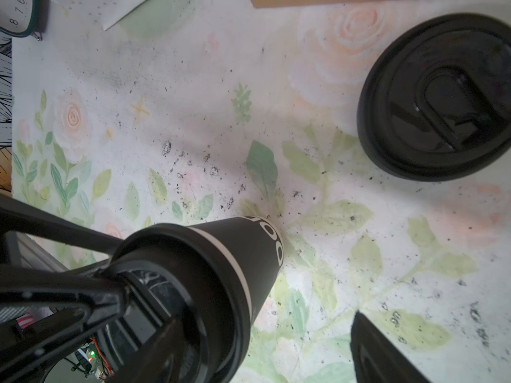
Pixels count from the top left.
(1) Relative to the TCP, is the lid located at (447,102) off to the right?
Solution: Yes.
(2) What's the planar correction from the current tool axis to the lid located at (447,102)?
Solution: 10.1 centimetres right; 8.0 centimetres up.
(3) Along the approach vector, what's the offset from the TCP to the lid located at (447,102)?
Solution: About 7.0 centimetres.
